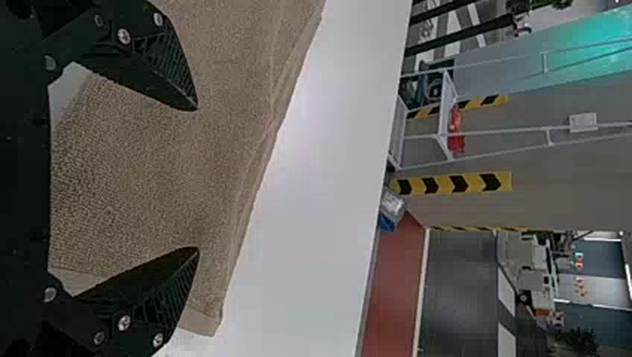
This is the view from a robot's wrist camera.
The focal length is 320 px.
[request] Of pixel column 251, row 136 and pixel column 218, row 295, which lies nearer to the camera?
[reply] pixel column 218, row 295
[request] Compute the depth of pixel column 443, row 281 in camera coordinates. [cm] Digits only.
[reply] 334.3
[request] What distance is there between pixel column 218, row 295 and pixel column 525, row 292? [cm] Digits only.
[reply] 923.6
